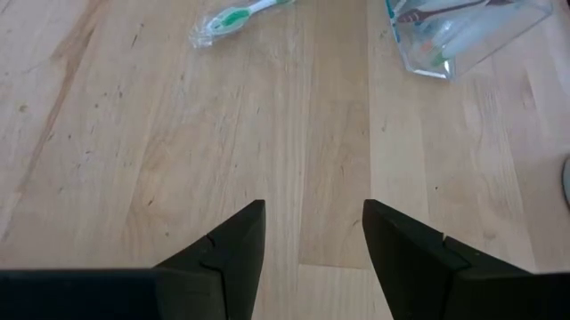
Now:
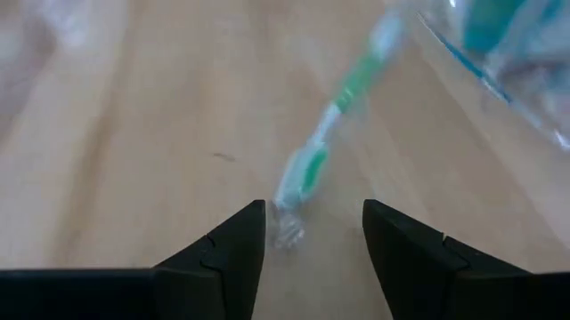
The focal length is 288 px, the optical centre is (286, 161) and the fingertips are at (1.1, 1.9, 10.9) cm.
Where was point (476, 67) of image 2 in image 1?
[393, 7]
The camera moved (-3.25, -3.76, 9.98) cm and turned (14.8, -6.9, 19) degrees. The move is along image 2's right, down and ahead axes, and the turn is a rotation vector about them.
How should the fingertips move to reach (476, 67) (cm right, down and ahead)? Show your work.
Match in image 1: (393, 7)
Lens distortion: small
With the camera's turn undone = (393, 7) rotated by (-14.8, 6.9, -19) degrees = (378, 59)
Shift in x = 378 − 476 = -98 px
Pixels from centre = 378 − 286 = 92 px
Depth = (focal length × move right − pixels from centre × move ahead) / shift = (288 × (-3.25) − 92 × 9.98) / (-98) = (-936 − 918.16) / (-98) = -1854.16 / (-98) = 18.9 cm
Right of the camera ≈ 12.7 cm
Down from the camera ≈ -6.3 cm
From the fingertips = (right, down, depth) − fingertips = (12.7, -6.3, 18.9) − (1.1, 1.9, 10.9) = (11.6, -8.2, 8.0) cm
Between the fingers? no
